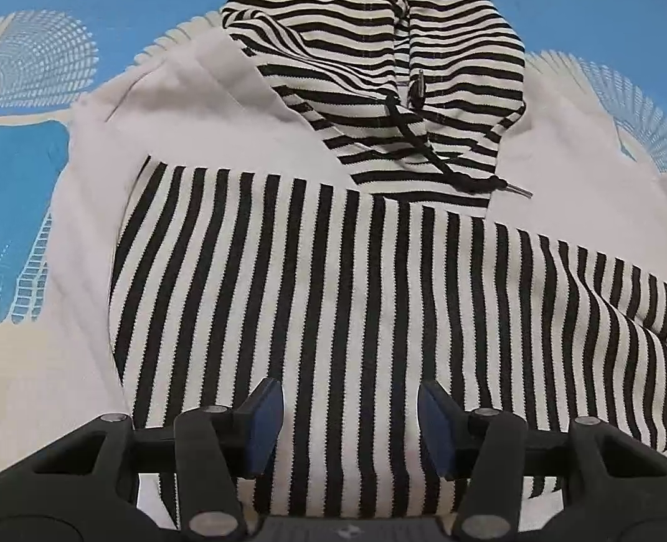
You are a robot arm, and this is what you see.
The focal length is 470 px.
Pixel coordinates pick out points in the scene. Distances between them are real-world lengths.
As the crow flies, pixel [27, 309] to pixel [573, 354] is 0.328m.
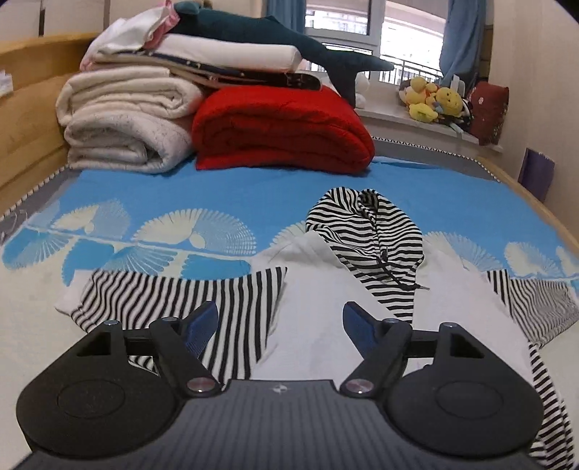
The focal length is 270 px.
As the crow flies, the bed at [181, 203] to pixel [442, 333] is 0.668m.
